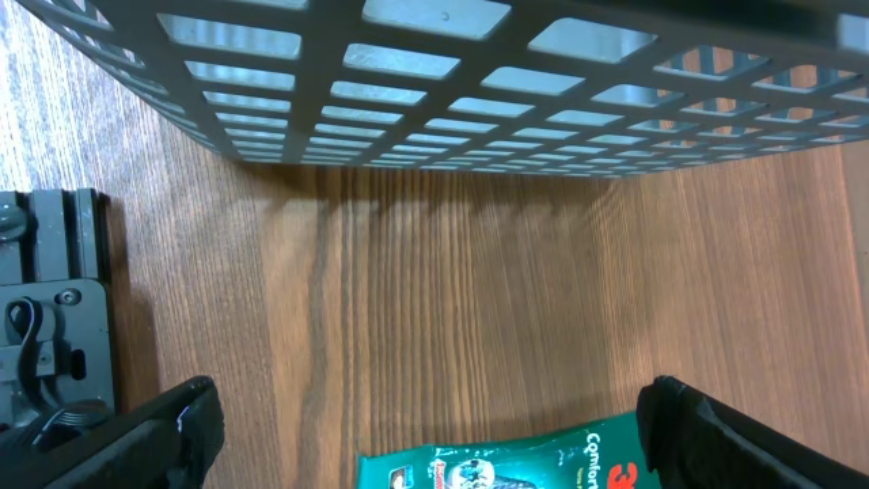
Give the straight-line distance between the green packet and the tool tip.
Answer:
30.7 centimetres
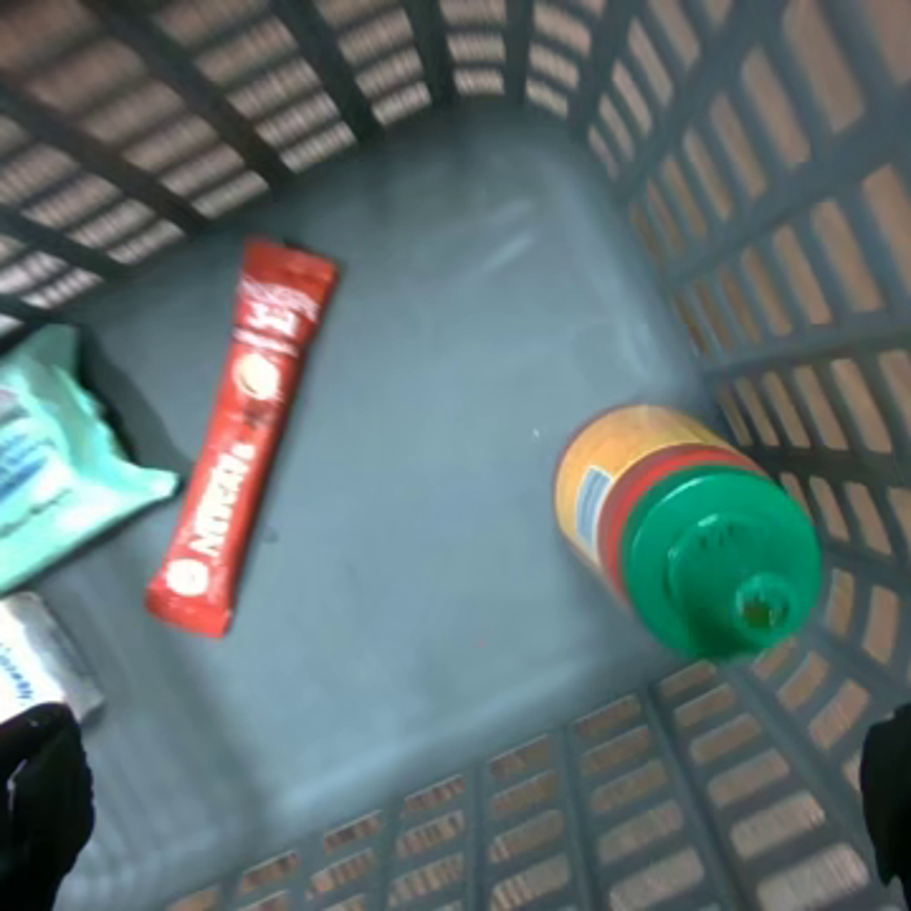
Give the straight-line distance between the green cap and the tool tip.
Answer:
8.7 centimetres
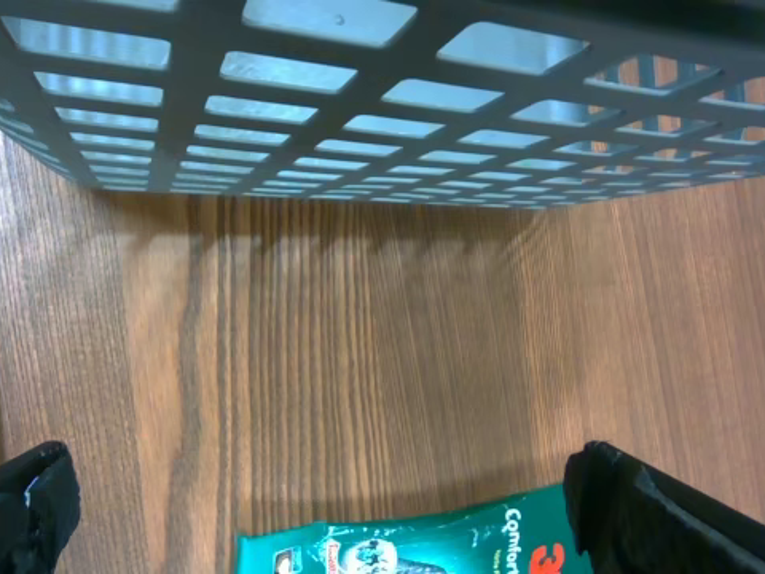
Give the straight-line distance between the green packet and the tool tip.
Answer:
30.7 centimetres
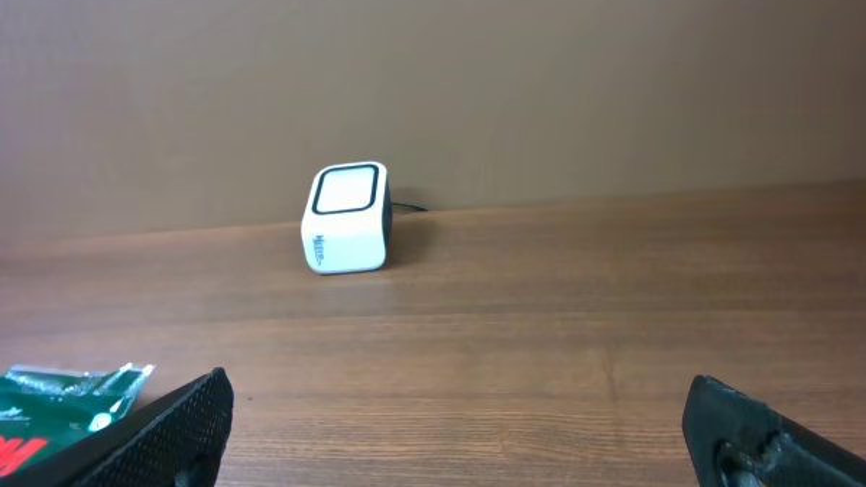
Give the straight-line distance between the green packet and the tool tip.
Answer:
40.7 centimetres
